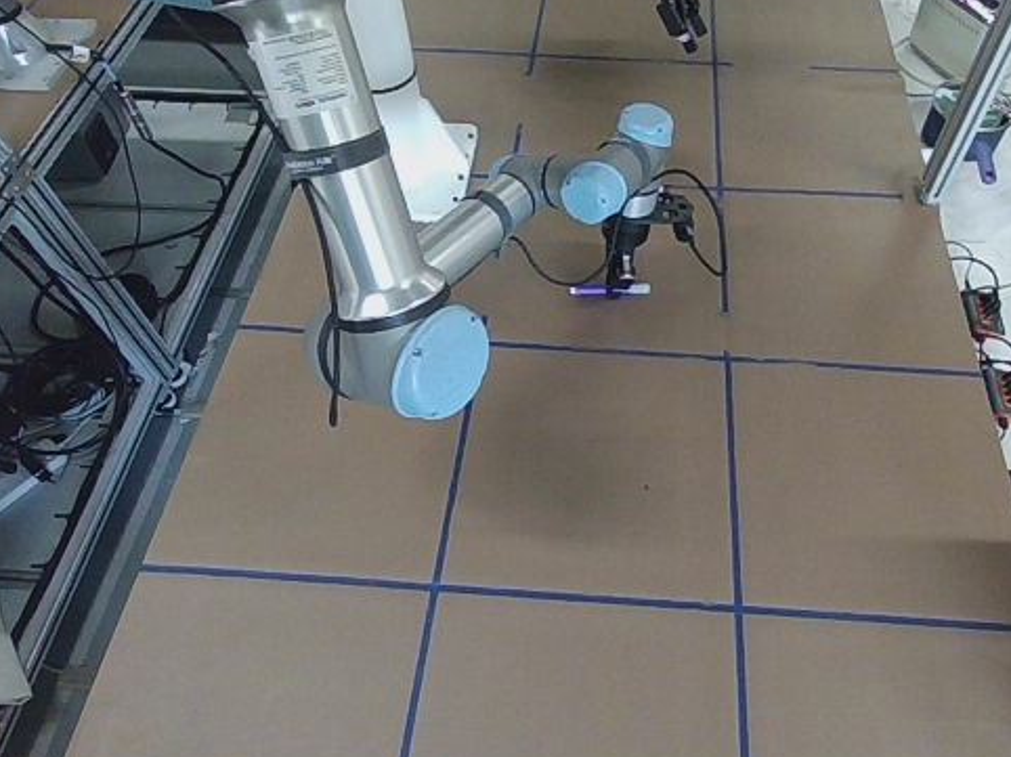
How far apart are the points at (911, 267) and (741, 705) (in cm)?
81.2
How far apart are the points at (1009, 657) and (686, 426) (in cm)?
50.7
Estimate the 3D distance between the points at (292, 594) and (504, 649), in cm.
29.1
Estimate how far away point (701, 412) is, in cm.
118.4
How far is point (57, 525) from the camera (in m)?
1.86
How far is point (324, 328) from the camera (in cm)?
80.7
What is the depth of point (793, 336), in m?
1.26
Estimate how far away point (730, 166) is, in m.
1.50
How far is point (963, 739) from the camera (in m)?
0.92
